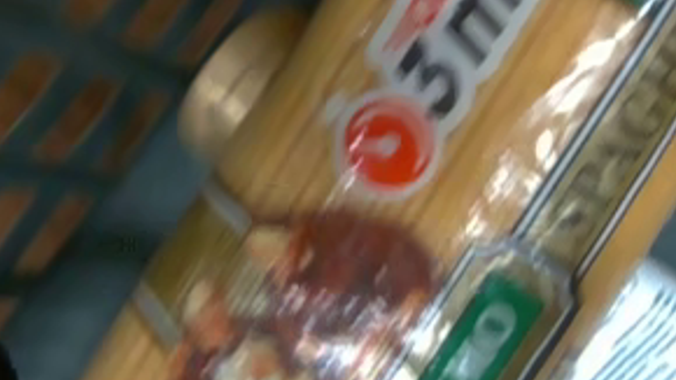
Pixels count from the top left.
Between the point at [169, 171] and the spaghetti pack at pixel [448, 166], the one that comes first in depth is the spaghetti pack at pixel [448, 166].
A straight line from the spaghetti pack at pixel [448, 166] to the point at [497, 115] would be 0.013 m long.
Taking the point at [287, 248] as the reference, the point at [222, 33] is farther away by 0.066 m.
